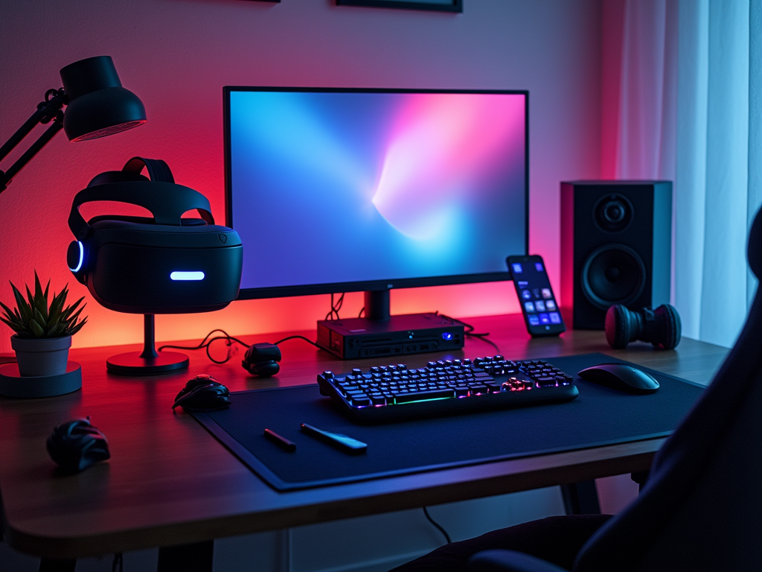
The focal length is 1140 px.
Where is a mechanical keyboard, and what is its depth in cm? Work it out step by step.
Location: (446, 387)
Edges: (322, 394), (571, 380)
Size in pixels = sqrt((571 - 322)**2 + (394 - 380)**2) = 249 px
Actual size ~ 41.9 cm
Depth = focal length * actual size / size in pixels = 1140 * 41.9 / 249 = 191.8 cm
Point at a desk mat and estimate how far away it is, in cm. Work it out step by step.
Location: (437, 433)
Edges: (224, 445), (696, 399)
Size in pixels = sqrt((696 - 224)**2 + (445 - 399)**2) = 474 px
Actual size ~ 74.9 cm
Depth = focal length * actual size / size in pixels = 1140 * 74.9 / 474 = 180.1 cm
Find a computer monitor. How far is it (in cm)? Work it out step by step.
Location: (374, 188)
Edges: (225, 190), (527, 185)
Size in pixels = sqrt((527 - 225)**2 + (190 - 185)**2) = 302 px
Actual size ~ 61.9 cm
Depth = focal length * actual size / size in pixels = 1140 * 61.9 / 302 = 233.7 cm
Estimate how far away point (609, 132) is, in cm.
286.7
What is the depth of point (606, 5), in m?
2.834
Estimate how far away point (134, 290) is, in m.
1.995
